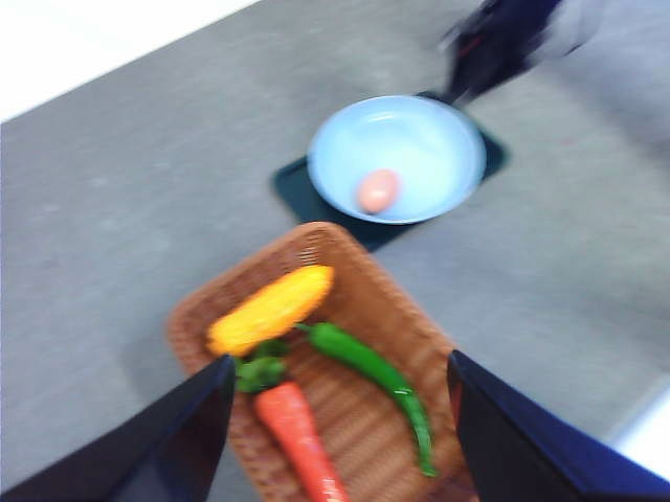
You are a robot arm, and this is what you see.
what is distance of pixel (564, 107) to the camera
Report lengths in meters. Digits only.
0.655

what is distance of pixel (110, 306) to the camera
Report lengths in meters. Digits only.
0.530

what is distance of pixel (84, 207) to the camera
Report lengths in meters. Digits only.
0.608

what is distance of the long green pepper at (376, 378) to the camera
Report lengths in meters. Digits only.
0.431

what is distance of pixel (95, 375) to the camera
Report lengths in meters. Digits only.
0.489

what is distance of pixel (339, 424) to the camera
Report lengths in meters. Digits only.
0.435

